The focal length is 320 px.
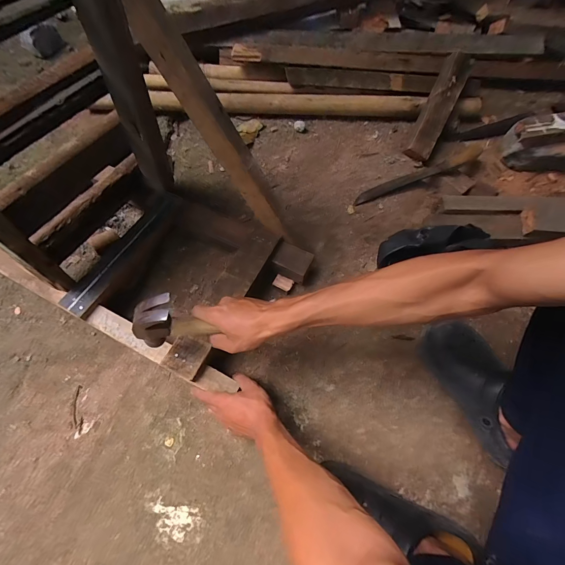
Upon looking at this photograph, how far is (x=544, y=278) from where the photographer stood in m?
0.277

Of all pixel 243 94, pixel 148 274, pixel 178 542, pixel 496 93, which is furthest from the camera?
pixel 496 93

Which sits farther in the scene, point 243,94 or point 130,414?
point 243,94

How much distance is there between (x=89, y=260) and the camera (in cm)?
70.1

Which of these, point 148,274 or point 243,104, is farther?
point 243,104

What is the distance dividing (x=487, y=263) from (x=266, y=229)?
16.40 inches

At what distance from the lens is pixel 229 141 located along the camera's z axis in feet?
1.706

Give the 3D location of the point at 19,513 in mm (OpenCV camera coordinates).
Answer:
(-418, 367, 508)

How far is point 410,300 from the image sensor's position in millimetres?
363

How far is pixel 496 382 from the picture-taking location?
0.546 meters

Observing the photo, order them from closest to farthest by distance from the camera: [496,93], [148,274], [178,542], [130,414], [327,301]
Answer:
[327,301] → [178,542] → [130,414] → [148,274] → [496,93]

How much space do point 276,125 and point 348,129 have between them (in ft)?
0.646

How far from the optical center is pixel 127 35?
0.441 metres

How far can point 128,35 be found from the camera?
0.441 m

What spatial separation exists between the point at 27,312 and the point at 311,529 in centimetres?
65.8

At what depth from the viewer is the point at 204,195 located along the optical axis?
75.3 cm

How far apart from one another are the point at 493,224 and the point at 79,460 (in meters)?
0.950

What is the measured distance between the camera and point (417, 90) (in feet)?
2.930

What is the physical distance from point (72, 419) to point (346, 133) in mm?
904

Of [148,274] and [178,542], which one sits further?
[148,274]

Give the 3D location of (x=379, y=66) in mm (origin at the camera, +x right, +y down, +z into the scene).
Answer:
(259, -579, 856)

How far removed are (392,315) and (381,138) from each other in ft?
2.222

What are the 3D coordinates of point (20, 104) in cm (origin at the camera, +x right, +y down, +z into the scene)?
(-35.6, -24.2, 43.5)
